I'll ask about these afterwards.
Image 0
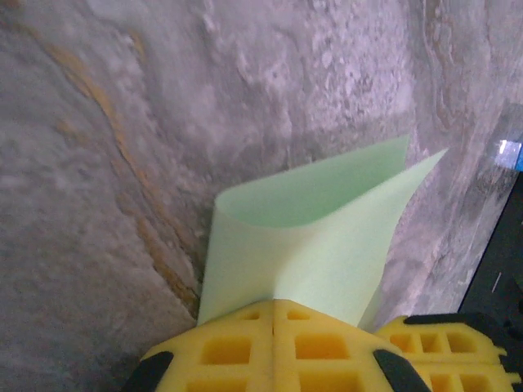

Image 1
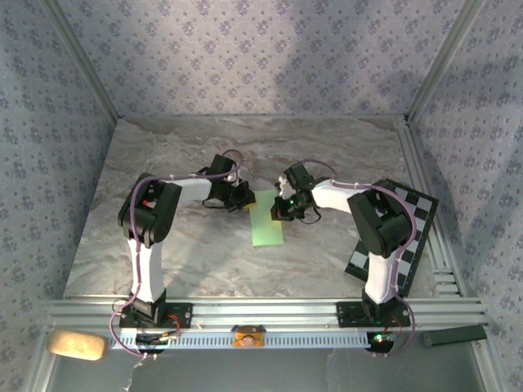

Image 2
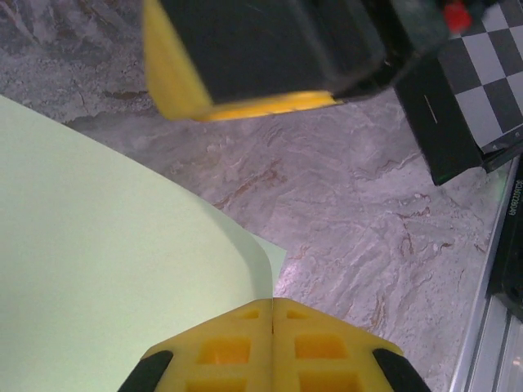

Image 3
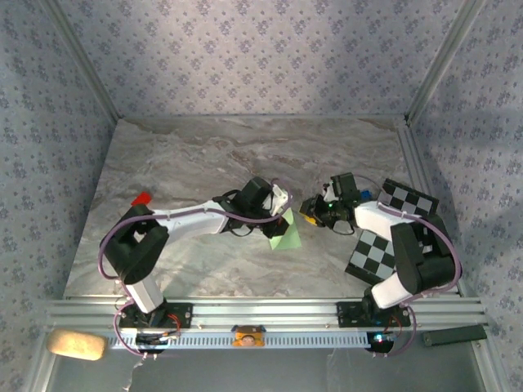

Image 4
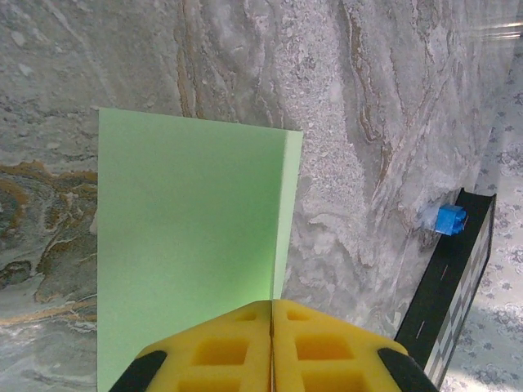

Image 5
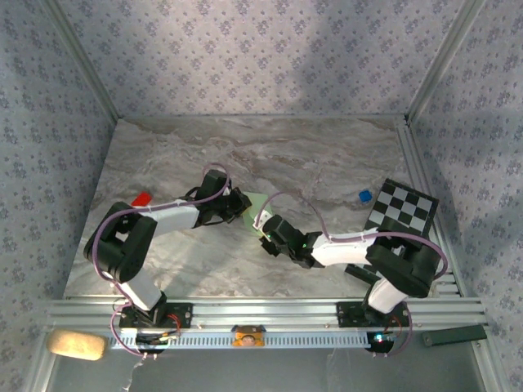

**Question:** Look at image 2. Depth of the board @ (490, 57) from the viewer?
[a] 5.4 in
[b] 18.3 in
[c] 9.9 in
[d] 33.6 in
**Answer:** [c]

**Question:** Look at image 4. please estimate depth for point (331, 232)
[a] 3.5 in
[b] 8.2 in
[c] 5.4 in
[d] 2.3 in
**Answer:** [b]

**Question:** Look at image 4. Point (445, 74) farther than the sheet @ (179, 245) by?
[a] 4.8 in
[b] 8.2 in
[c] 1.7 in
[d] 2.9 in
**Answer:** [b]

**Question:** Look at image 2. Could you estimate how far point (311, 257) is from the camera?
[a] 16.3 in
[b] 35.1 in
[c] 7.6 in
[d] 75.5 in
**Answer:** [c]

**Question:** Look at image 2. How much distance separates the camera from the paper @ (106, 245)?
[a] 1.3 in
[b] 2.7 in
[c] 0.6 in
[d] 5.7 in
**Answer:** [d]

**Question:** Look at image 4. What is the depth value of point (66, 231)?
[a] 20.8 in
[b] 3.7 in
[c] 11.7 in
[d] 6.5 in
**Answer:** [b]

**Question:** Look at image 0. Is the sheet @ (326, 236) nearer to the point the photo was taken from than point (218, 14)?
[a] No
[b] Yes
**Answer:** [a]

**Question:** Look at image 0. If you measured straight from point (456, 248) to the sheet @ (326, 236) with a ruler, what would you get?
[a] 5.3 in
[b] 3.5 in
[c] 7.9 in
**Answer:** [c]

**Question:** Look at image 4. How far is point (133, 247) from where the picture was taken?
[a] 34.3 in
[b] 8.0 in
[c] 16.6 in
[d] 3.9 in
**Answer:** [d]

